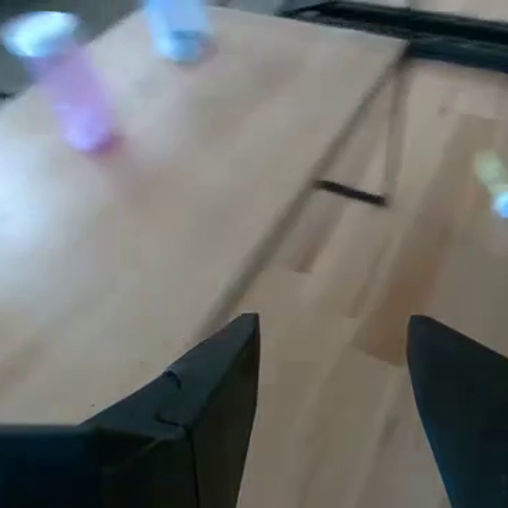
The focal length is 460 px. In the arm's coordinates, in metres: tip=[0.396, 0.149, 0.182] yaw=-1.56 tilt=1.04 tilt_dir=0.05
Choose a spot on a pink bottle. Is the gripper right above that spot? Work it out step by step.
Pink bottle: pixel (38, 35)
Spot straight below the gripper: (347, 505)
Error right in the image ≈ -0.119 m
Error up in the image ≈ 0.140 m
Image right, in the arm's axes = (cos(yaw), sin(yaw)) = (cos(-1.56), sin(-1.56)) = (0.011, -1.000)
Image up, in the arm's axes = (-sin(yaw), cos(yaw)) = (1.000, 0.011)
Move = error right × image right + error up × image up = -0.119 × (0.011, -1.000) + 0.140 × (1.000, 0.011) = (0.139, 0.121) m
New position = tip + move = (0.396, 0.149) + (0.139, 0.121) = (0.535, 0.270) m
Length of the move = √(0.139² + 0.121²) = 0.184 m
Lined up (within 0.02 m)? 0.184 ≥ 0.02, so no
